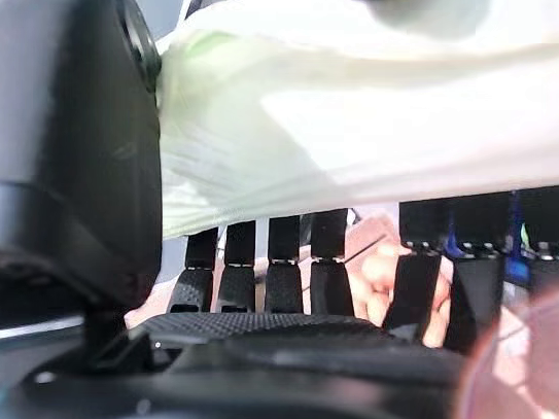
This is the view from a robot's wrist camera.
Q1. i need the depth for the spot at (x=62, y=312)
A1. 0.047 m

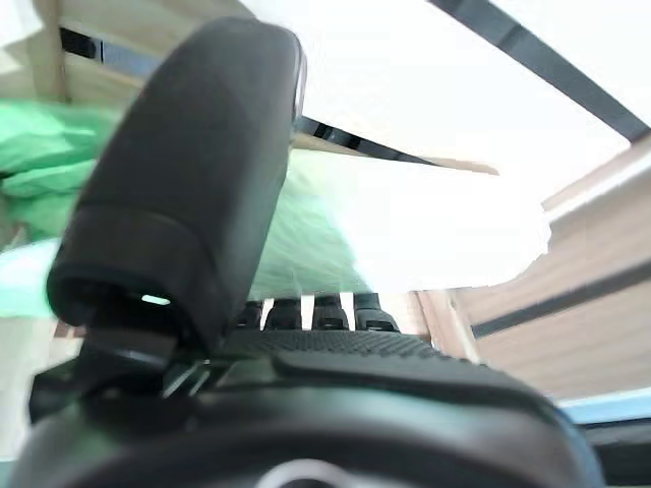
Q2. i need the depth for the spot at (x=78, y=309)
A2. 0.051 m

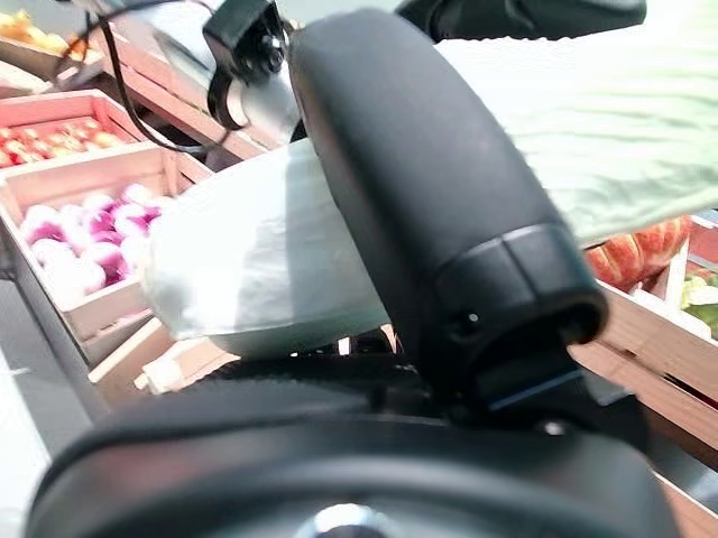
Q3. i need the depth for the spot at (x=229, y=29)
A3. 0.176 m

